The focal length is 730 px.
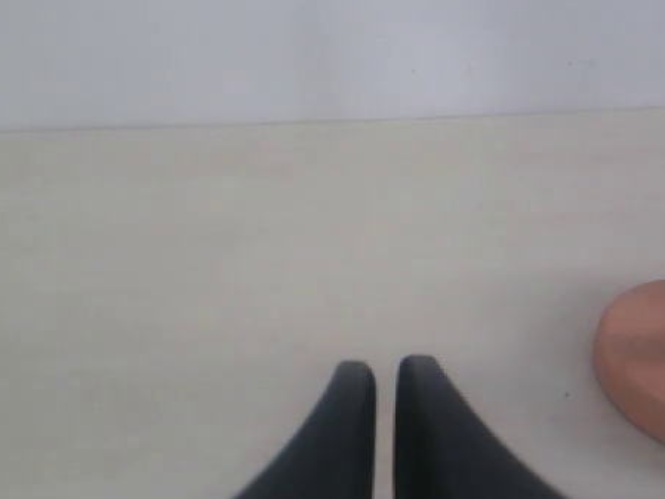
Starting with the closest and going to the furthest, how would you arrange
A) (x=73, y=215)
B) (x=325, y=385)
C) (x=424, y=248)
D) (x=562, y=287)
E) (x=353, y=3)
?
(x=325, y=385) → (x=562, y=287) → (x=424, y=248) → (x=73, y=215) → (x=353, y=3)

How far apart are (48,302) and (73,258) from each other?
4.7 cm

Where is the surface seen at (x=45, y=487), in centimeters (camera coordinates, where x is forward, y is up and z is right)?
(32.8, -10.3, -12.3)

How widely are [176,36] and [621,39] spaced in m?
0.384

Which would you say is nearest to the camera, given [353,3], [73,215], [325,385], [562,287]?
[325,385]

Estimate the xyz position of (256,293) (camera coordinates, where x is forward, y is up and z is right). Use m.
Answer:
(0.441, -0.027, -0.045)

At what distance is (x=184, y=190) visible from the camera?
55.8 cm

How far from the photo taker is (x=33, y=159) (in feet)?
2.007

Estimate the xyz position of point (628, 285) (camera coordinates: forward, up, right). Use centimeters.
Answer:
(43.5, -2.2, 18.1)

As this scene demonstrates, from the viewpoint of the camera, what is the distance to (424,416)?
0.094 m

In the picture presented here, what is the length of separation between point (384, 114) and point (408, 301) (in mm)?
281

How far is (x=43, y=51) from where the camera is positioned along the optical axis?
0.623m

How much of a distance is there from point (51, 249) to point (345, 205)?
0.651 ft

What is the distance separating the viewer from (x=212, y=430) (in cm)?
35.1

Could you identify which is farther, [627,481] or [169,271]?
[169,271]

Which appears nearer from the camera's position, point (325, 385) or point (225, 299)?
point (325, 385)

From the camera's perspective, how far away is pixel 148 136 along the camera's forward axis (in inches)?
25.33

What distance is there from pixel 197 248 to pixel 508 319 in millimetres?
209

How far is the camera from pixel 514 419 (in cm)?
34.6

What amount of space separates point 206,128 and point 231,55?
7.0 centimetres

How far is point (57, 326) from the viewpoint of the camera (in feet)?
1.387

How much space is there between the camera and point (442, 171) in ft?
1.876

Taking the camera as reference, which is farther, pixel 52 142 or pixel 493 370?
pixel 52 142
